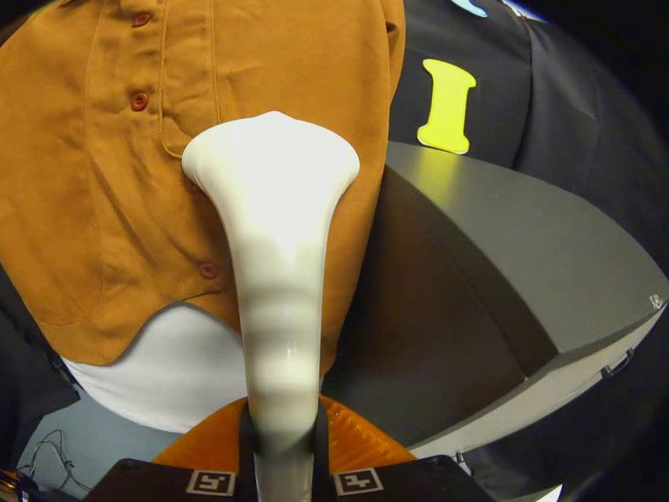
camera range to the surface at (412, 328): 14.4cm
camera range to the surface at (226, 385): 24.5cm
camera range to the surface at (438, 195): 14.3cm
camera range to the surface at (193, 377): 23.5cm
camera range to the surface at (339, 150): 15.9cm
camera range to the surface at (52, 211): 13.6cm
